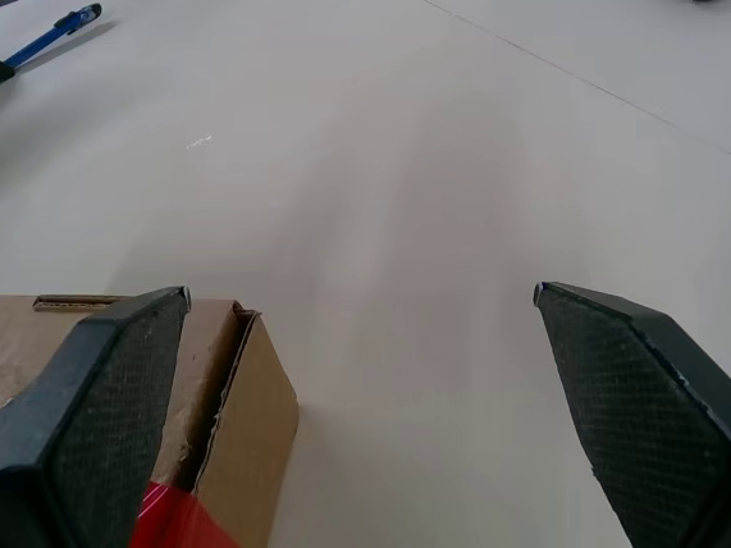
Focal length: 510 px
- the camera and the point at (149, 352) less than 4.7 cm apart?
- No
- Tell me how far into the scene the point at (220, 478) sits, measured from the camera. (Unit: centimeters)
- Roughly 11.5 cm
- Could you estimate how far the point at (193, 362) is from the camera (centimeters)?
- Roughly 11.7 cm
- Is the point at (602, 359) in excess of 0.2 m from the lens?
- No
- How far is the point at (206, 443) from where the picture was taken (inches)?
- Roughly 4.3 in
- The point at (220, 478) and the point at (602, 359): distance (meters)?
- Roughly 0.085 m
